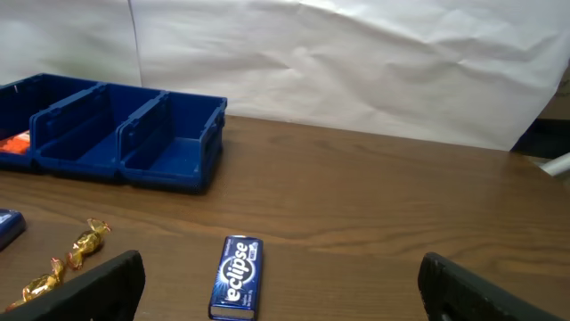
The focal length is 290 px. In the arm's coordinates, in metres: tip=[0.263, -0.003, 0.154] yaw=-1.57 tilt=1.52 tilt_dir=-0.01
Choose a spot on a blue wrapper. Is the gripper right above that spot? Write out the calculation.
Blue wrapper: at (234, 298)
Going straight down, the gripper lands: below the picture
Error right in the picture ~ -0.025 m
Error up in the picture ~ 0.074 m
Picture right, in the arm's axes = (cos(yaw), sin(yaw)) = (cos(-1.57), sin(-1.57)) = (0.001, -1.000)
Picture up, in the arm's axes = (-sin(yaw), cos(yaw)) = (1.000, 0.001)
Move = error right * picture right + error up * picture up = -0.025 * (0.001, -1.000) + 0.074 * (1.000, 0.001) = (0.074, 0.025) m
New position = tip + move = (0.263, -0.003) + (0.074, 0.025) = (0.337, 0.022) m
Distance to move = sqrt(0.074**2 + 0.025**2) = 0.078 m
Lined up (within 0.02 m)? 0.078 >= 0.02, so no
